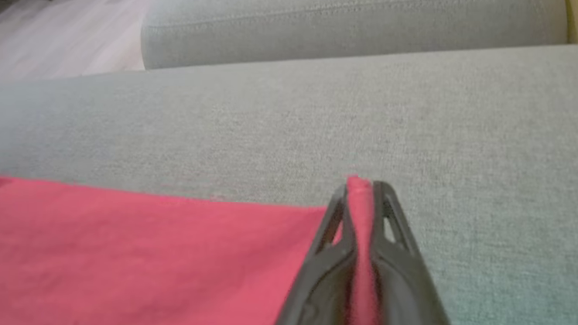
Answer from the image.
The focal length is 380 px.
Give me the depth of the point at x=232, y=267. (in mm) 133
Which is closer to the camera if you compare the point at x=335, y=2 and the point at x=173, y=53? point at x=335, y=2
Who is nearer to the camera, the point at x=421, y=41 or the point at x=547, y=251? point at x=547, y=251
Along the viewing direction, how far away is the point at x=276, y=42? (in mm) 476
